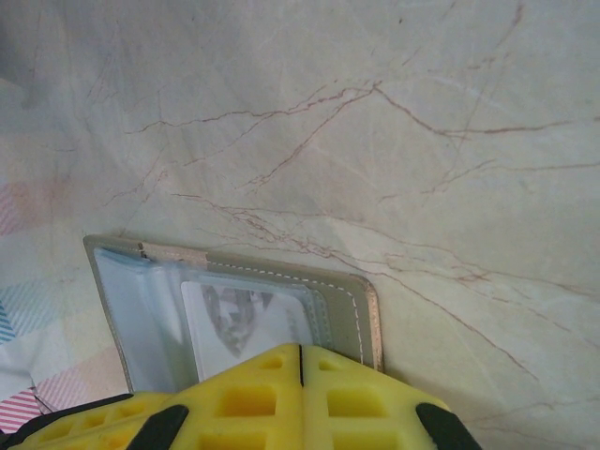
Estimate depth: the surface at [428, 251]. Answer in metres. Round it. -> 0.07 metres or so.
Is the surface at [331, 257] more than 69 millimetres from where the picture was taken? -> Yes.
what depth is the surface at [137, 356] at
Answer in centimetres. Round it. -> 18 centimetres from the camera.
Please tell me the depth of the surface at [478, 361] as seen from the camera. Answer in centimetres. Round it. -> The depth is 7 centimetres.
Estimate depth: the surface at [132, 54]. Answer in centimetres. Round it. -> It's about 12 centimetres away.
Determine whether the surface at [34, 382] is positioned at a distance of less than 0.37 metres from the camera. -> No.
